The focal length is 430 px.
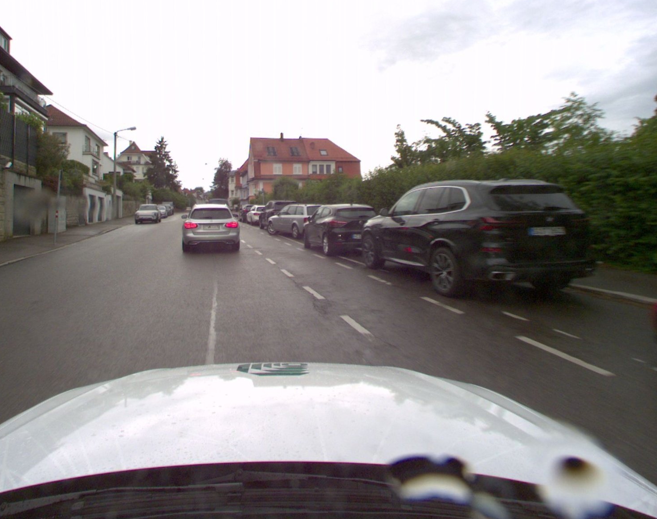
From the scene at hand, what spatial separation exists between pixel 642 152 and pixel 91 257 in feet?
42.4

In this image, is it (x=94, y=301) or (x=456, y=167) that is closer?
(x=94, y=301)

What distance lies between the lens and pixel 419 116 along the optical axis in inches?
781

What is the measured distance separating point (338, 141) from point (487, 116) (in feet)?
193

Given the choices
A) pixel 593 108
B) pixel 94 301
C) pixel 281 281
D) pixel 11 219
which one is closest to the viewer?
pixel 94 301

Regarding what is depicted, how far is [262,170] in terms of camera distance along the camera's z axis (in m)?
68.3

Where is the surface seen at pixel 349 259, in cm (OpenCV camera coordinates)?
(44, -4, 1070)

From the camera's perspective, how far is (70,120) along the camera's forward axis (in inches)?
1867

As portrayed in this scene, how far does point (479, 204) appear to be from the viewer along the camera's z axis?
6.42 m

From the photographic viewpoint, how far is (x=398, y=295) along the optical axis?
674 centimetres

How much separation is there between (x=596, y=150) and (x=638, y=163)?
1494mm

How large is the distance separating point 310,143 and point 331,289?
68.7 m

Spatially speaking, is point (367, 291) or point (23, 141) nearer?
point (367, 291)

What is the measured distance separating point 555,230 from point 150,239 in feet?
48.3

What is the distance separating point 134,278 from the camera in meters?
8.02

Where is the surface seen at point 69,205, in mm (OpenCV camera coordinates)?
(-15235, -3010, 23272)

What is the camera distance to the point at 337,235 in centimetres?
1191

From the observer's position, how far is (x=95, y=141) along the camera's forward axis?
54.4 meters

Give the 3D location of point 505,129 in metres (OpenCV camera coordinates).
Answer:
(6.90, -5.21, 17.85)

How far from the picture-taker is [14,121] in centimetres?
1611

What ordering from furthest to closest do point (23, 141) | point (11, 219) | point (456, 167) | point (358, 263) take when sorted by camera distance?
point (23, 141) → point (11, 219) → point (456, 167) → point (358, 263)

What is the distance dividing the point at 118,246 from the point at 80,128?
43.0 meters

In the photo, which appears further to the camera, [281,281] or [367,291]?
[281,281]
